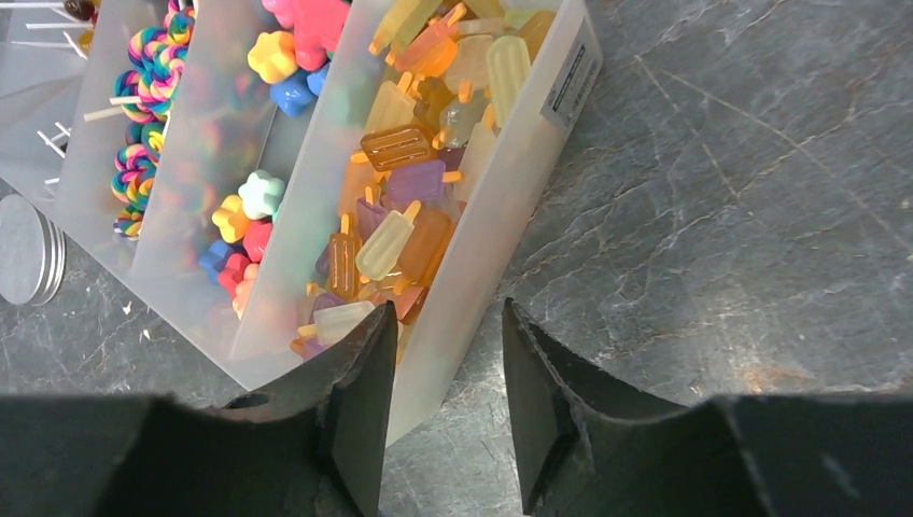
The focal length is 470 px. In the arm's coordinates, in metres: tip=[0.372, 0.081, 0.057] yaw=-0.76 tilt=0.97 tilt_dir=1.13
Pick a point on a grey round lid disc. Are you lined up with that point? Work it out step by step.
Grey round lid disc: pixel (29, 242)
Where the gripper would land if lowered straight down: (454, 311)
Gap right in the picture ≈ -0.352 m
Gap up in the picture ≈ 0.032 m
Picture right, in the arm's axes = (cos(yaw), sin(yaw)) = (cos(-0.76), sin(-0.76)) = (0.725, -0.689)
Picture up, in the arm's axes = (-sin(yaw), cos(yaw)) = (0.689, 0.725)
Move = gap right × picture right + gap up × picture up = -0.352 × (0.725, -0.689) + 0.032 × (0.689, 0.725) = (-0.233, 0.266) m
New position = tip + move = (0.372, 0.081) + (-0.233, 0.266) = (0.139, 0.347) m
Distance to move = √((-0.233)² + 0.266²) = 0.354 m
Lined up (within 0.02 m)? 0.354 ≥ 0.02, so no
